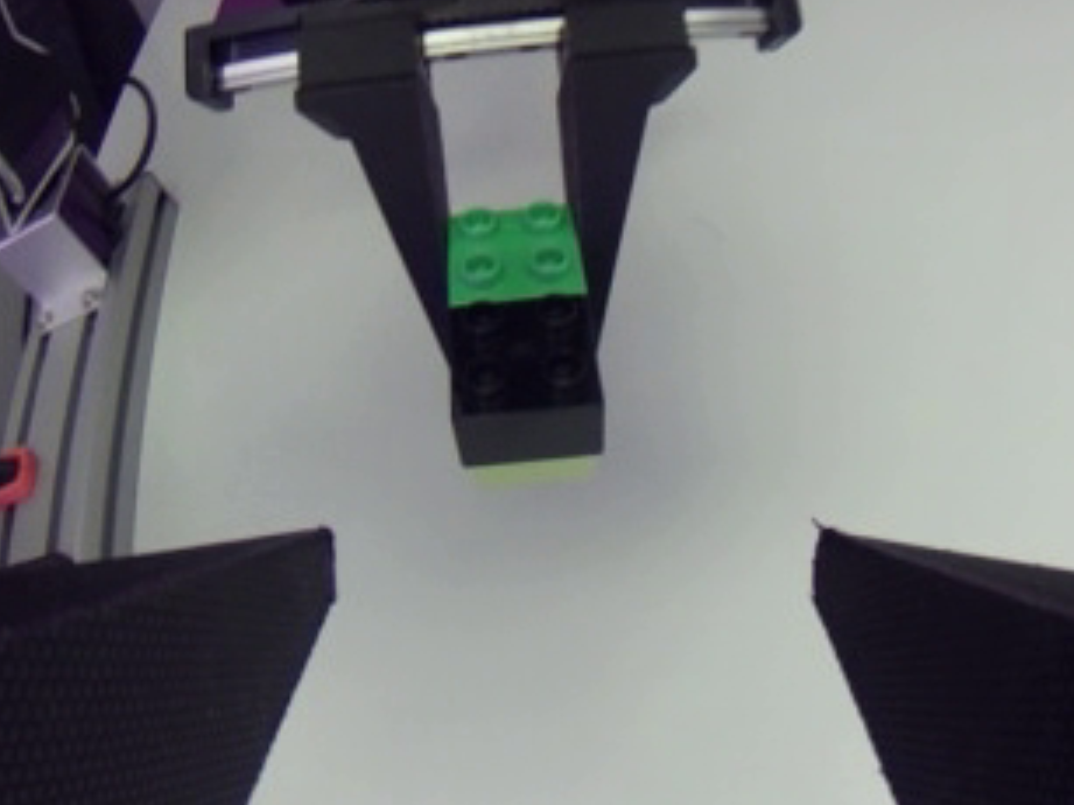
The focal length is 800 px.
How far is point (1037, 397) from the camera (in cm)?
28.5
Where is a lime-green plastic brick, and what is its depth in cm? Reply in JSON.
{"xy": [512, 246], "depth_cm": 18.8}
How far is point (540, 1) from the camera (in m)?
0.18
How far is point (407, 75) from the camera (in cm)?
17.5
